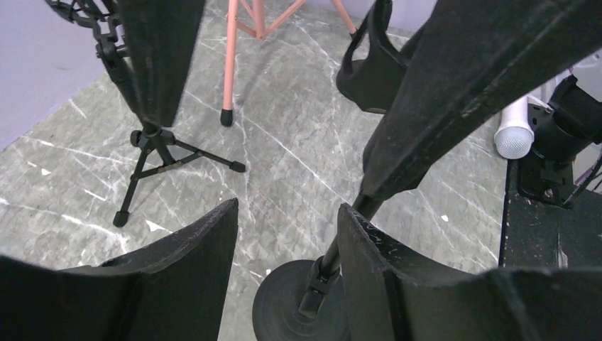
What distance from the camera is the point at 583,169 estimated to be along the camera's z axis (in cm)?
46.0

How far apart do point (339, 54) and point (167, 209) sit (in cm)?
43.4

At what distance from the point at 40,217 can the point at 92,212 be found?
0.214 feet

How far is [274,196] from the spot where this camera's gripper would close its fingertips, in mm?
279

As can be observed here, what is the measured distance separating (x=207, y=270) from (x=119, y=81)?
0.279 meters

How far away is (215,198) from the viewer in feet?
1.385

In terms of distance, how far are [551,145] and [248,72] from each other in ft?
1.654

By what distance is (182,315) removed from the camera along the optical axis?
7.8 cm

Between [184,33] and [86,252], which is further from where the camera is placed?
[86,252]

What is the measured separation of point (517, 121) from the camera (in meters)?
0.455

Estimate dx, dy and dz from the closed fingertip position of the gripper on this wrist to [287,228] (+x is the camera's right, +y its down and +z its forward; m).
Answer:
(-0.010, 0.055, 0.250)

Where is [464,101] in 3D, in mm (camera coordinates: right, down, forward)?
(37, -16, 69)

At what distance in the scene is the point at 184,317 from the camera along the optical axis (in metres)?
0.080

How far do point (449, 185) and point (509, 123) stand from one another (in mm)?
137

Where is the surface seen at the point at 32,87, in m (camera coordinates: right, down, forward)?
(-0.417, -0.132, 0.471)

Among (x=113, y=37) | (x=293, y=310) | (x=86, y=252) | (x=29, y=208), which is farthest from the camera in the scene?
(x=29, y=208)

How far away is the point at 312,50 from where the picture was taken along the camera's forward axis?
61.5 centimetres

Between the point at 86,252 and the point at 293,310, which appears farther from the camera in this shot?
the point at 86,252

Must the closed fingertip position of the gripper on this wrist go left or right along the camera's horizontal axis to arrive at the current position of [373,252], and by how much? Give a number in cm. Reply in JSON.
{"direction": "right", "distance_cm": 2.7}

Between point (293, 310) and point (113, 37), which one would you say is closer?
point (113, 37)

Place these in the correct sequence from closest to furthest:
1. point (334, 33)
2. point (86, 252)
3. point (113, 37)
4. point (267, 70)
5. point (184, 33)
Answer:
point (184, 33) < point (113, 37) < point (86, 252) < point (267, 70) < point (334, 33)

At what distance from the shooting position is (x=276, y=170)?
1.476ft

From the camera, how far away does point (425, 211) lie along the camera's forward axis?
1.372ft

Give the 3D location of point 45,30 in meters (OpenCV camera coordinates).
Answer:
(-0.389, -0.216, 0.463)

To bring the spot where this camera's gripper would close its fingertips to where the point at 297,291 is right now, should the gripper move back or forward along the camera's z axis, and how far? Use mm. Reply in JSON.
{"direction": "forward", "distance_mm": 196}

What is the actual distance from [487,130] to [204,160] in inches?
18.03

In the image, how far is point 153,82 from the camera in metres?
0.068
